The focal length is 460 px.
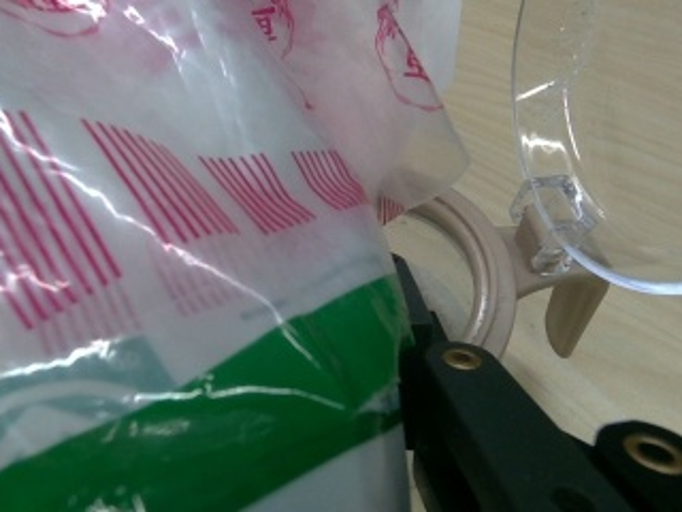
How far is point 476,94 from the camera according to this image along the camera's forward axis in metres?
0.293

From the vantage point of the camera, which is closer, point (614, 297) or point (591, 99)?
point (614, 297)

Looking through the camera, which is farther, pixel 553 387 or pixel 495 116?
pixel 495 116

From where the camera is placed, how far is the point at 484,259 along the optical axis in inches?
3.95

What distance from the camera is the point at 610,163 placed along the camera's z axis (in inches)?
9.80

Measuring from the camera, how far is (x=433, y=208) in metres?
0.120

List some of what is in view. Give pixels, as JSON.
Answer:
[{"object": "clear lid", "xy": [614, 137]}]

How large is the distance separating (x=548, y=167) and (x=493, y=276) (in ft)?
0.108

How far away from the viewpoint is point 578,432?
0.587 ft

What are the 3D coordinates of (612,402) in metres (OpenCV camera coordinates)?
(0.105, 0.057, 0.183)

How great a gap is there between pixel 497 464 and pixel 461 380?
0.052ft

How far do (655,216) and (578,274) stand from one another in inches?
5.65

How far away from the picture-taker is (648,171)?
243 millimetres

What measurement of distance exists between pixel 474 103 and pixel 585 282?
190 millimetres

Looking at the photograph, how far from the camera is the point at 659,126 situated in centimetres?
25.9

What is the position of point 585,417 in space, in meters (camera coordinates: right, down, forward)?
(0.093, 0.062, 0.181)

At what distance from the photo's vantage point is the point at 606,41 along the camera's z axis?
1.000 ft

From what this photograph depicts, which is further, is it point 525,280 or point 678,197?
point 678,197
